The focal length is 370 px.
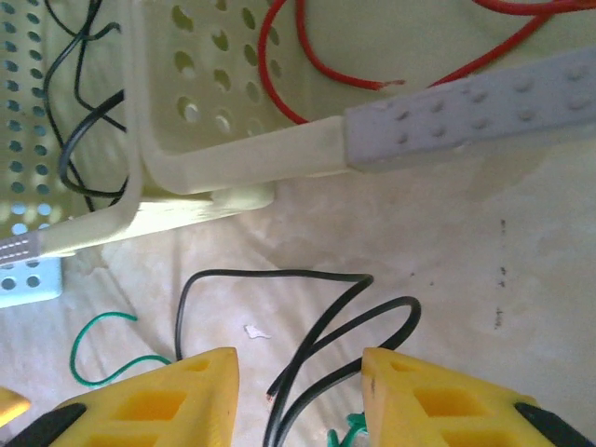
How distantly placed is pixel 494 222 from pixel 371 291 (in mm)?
55

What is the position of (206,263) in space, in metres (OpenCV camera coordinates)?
(-0.052, 0.020, 0.207)

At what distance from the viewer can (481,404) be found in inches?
2.54

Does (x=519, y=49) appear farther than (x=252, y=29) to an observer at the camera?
No

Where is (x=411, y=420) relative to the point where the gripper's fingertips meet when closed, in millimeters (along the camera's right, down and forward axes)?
(18, -4, -34)

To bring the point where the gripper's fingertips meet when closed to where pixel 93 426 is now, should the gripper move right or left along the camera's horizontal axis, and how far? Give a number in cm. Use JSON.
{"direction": "left", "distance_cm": 3.3}

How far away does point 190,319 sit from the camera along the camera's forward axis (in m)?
0.214

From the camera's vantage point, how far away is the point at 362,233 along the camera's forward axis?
15.7 cm

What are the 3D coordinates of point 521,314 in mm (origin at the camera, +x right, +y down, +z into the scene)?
(77, 30, 125)

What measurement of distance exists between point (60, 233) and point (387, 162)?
11.9 centimetres

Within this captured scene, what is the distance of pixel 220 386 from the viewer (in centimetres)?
7.4

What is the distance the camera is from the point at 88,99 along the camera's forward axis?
0.270 m

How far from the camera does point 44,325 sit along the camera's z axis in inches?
12.29

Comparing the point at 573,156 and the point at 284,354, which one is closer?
the point at 573,156

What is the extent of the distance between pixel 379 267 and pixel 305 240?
37 millimetres

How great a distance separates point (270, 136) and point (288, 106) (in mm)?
81

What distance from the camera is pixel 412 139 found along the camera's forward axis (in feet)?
0.209

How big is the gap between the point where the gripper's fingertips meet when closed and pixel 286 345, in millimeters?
87

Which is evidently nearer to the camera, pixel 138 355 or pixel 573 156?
pixel 573 156

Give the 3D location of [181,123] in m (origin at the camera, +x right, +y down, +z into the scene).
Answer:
(-0.036, -0.032, 0.111)

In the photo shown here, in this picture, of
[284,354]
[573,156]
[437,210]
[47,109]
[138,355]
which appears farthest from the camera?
[47,109]

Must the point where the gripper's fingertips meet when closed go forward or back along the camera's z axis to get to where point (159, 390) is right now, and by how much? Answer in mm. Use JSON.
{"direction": "back", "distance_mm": 23}

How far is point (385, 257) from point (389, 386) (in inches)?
3.36

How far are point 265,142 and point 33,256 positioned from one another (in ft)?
0.387

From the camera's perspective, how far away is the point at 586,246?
0.116m

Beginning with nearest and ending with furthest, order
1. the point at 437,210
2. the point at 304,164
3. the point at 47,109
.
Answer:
the point at 304,164 → the point at 437,210 → the point at 47,109

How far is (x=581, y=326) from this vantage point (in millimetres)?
116
